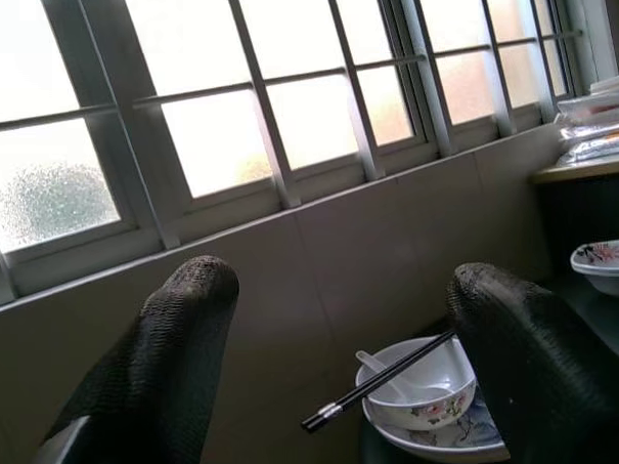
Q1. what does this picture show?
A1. a gripper's view of floral bowls with a spoon and chopsticks, near a tiled wall below barred frosted windows.

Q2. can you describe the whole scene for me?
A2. two dark gripper fingers reach in from the bottom of a tilted view, with some floral dishes, a spoon and dark chopsticks between and beside them. behind them is a plain tiled wall under a row of bright frosted windows with bars. some plastic-wrapped stuff sits on a ledge at the right.

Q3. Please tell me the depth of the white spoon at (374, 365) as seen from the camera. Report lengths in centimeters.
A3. 47.6

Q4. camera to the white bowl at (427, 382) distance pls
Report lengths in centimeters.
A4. 46.3

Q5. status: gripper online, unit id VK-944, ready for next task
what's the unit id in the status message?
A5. VK-944

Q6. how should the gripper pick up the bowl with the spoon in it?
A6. gently by the rim, keeping it level

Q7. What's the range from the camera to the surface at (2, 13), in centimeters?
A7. 50.8

